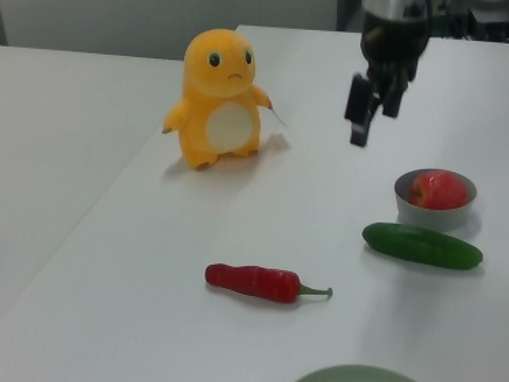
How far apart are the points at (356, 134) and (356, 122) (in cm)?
3.3
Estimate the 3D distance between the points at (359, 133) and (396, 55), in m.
0.11
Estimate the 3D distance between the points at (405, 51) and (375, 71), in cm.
4.3
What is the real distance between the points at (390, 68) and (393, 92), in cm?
8.5
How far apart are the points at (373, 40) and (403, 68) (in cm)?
7.0
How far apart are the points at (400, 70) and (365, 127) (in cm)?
8.3
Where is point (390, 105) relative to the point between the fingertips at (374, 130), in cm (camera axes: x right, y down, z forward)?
2.5, -3.5, 1.7
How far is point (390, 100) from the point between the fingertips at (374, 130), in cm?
5.0
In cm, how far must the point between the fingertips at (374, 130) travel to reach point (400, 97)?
5.5
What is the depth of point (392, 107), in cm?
110.5
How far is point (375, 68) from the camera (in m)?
1.00
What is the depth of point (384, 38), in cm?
97.2
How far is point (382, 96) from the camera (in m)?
1.01
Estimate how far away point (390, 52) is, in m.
0.98
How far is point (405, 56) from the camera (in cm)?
98.2
